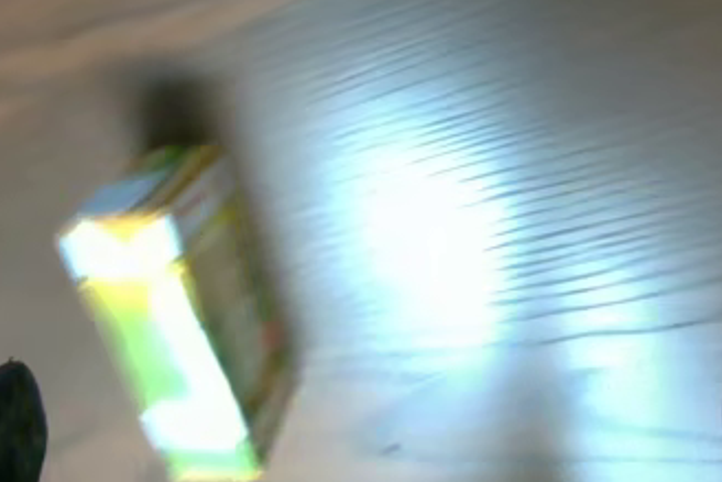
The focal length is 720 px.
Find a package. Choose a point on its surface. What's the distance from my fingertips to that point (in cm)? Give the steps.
Where the fingertips would meet: pixel (368, 413), depth: about 9.5 cm
Package: pixel (159, 238), depth: about 25.0 cm
Forward = object depth - fingertip depth = 25.0 - 9.5 = 15.5 cm
Right of the fingertips: about -7.3 cm
Down from the fingertips: about -0.4 cm
Distance = sqrt(forward^2 + right^2 + down^2) = sqrt(15.5^2 + (-7.3)^2 + (-0.4)^2) = 17.1 cm
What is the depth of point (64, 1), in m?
0.28
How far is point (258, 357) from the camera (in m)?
0.31
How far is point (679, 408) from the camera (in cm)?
30.4
